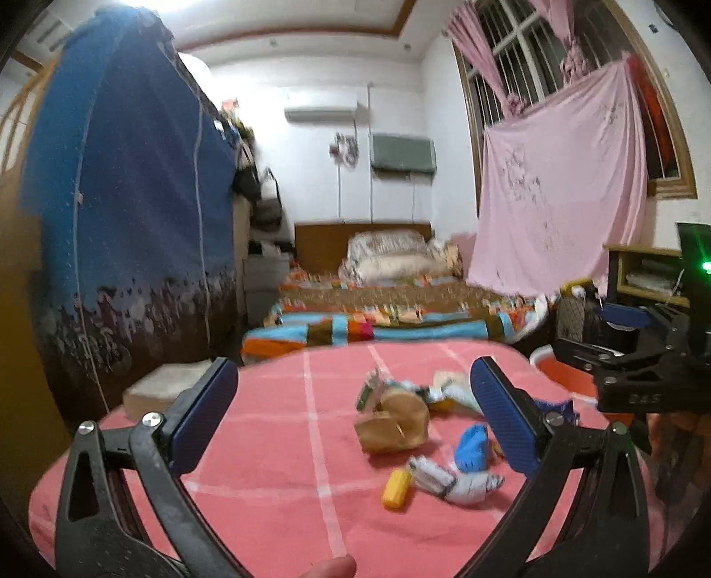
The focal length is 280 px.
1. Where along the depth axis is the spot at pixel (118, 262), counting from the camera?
0.563 m
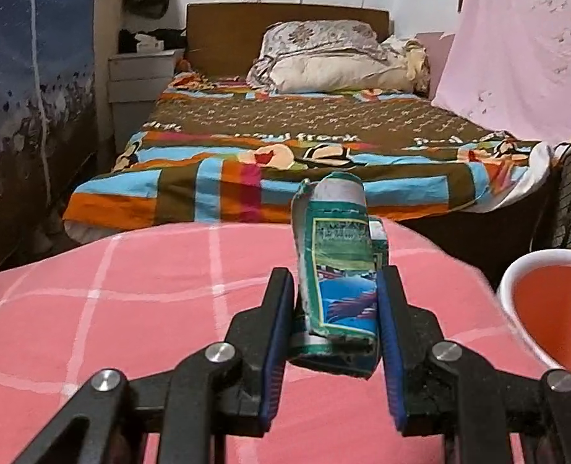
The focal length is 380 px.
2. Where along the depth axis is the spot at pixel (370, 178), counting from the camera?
0.726 m
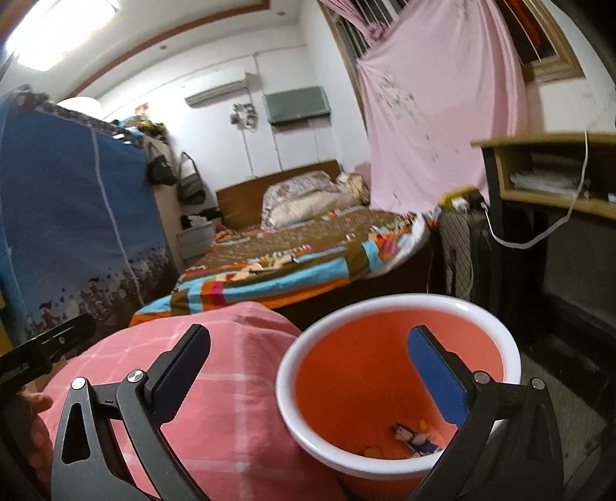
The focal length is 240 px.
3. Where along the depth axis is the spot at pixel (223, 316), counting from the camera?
0.313 m
